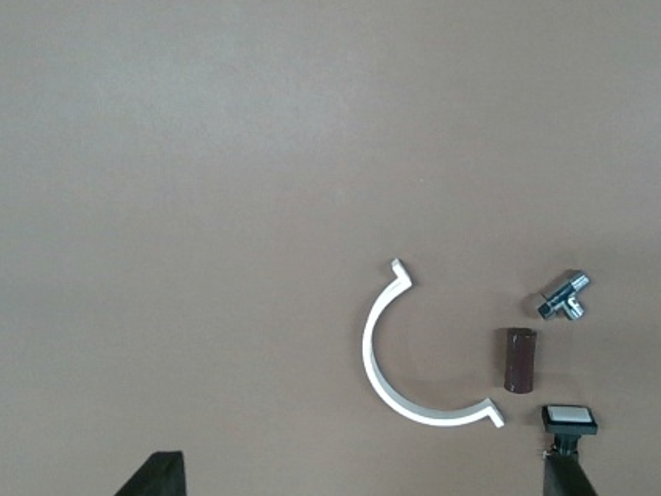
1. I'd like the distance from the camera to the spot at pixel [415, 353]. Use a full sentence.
Seen from the camera, the spot at pixel [415, 353] lies at a depth of 0.624 m.
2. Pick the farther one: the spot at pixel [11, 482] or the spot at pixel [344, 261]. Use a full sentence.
In terms of distance to the camera, between the spot at pixel [11, 482] and the spot at pixel [344, 261] the larger belongs to the spot at pixel [11, 482].
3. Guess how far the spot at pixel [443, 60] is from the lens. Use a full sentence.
In this image, the depth of the spot at pixel [443, 60] is roughly 0.578 m.
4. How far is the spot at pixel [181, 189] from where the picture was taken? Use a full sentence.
The estimated depth of the spot at pixel [181, 189] from the camera is 0.639 m.
